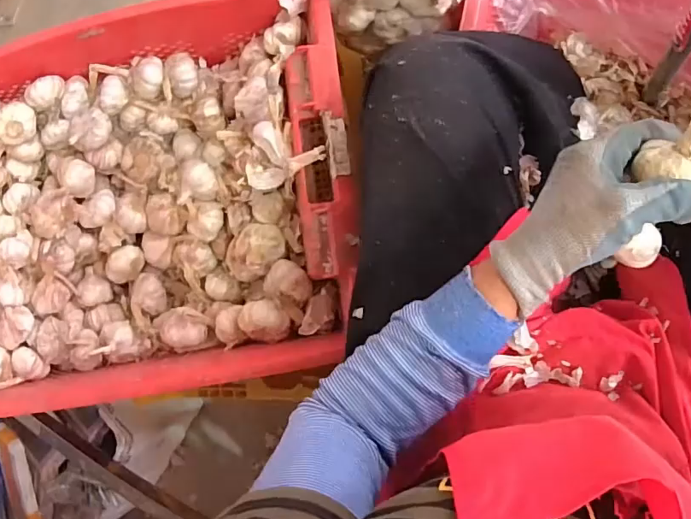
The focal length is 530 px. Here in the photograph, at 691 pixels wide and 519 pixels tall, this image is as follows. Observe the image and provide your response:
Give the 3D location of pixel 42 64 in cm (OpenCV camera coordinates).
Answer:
(-38.7, -26.3, 56.2)

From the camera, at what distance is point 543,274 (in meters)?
0.324

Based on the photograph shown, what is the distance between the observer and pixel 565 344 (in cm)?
43.9

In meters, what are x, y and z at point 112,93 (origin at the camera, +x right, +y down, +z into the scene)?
(-0.303, -0.226, 0.619)

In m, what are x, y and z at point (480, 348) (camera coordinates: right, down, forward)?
(0.092, 0.060, 0.348)

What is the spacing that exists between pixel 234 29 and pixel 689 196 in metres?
0.554

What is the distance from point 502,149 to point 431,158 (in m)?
0.079

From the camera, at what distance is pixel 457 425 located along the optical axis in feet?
1.337

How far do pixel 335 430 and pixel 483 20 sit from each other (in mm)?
497

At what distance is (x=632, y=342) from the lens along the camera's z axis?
1.406 ft

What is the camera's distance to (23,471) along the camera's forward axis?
2.543 feet

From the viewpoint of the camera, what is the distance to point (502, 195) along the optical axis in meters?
0.444

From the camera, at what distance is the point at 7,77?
55.4 centimetres

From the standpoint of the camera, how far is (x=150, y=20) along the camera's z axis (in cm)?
56.2

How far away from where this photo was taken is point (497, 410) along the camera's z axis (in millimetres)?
411
